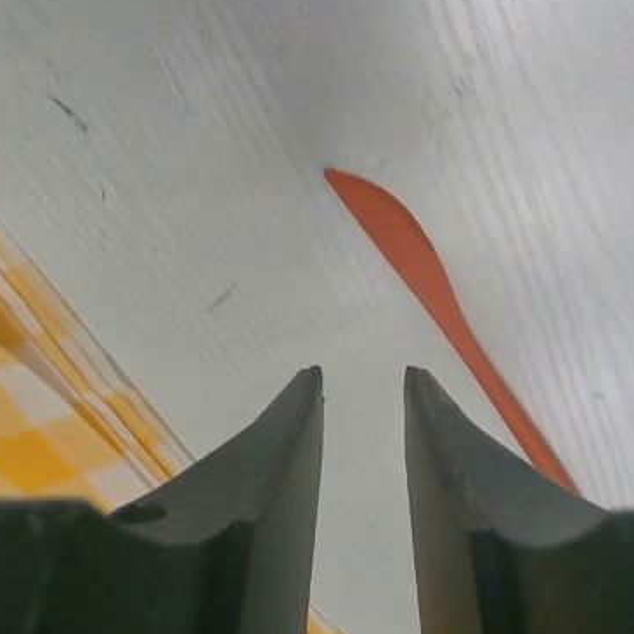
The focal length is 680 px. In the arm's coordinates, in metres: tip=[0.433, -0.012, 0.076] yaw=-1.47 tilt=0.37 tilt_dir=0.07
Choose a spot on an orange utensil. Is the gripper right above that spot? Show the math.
Orange utensil: pixel (383, 215)
Going straight down, the gripper lands at: (360, 258)
Gap right in the image ~ 0.006 m
Gap up in the image ~ 0.013 m
Image right, in the arm's axes = (cos(yaw), sin(yaw)) = (cos(-1.47), sin(-1.47)) = (0.101, -0.995)
Image up, in the arm's axes = (-sin(yaw), cos(yaw)) = (0.995, 0.101)
Move = gap right * image right + gap up * image up = 0.006 * (0.101, -0.995) + 0.013 * (0.995, 0.101) = (0.014, -0.005) m
New position = tip + move = (0.433, -0.012) + (0.014, -0.005) = (0.447, -0.017) m
Distance to move = sqrt(0.014**2 + (-0.005)**2) = 0.015 m
Lined up (within 0.02 m)? 0.015 < 0.02, so yes
